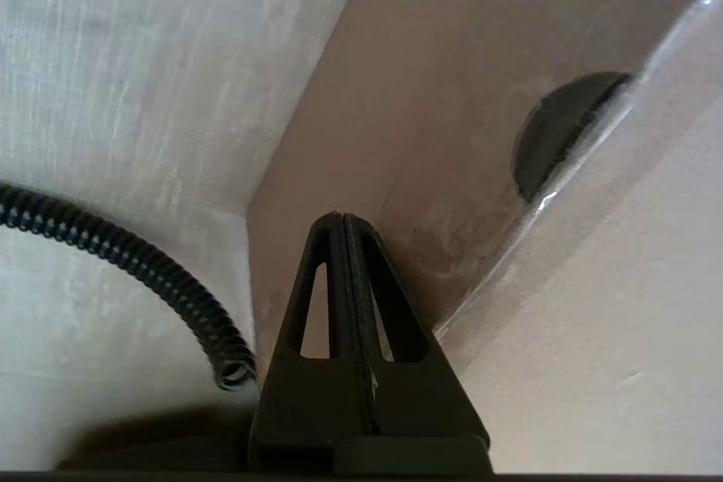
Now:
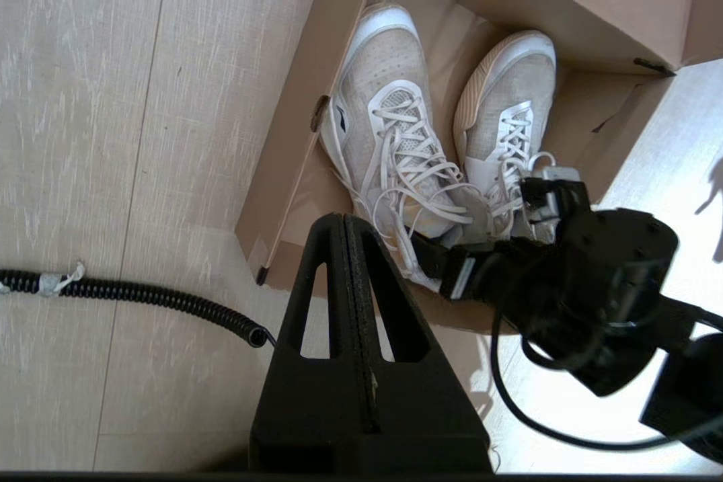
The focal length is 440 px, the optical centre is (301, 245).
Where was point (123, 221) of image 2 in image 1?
out of view
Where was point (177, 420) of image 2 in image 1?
[113, 372]
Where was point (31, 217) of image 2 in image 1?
out of view
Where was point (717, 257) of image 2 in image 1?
out of view
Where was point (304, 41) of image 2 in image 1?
out of view
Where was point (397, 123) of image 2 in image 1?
out of view
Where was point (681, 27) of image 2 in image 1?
out of view
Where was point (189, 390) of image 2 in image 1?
[132, 345]
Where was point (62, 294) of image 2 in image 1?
out of view
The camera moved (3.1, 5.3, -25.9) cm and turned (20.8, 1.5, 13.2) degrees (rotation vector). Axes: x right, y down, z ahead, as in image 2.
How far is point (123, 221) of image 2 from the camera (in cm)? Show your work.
Same point in image 1: out of view, so can't triangulate
Estimated depth ≈ 46.9 cm
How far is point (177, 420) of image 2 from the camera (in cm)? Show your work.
Same point in image 1: (113, 372)
Lens distortion: small
With the camera's turn undone = (113, 372) rotated by (-20.8, -1.5, -13.2) degrees = (118, 633)
Disparity in y = 633 - 420 = 213 px
Pixels from centre = 633 - 245 = 388 px
Depth = (focal length × move down - pixels from centre × move ahead) / disparity = (440 × 5.3 - 388 × (-25.9)) / 213 = (2332 - (-10049.2)) / 213 = 12381.2 / 213 = 58.1 cm
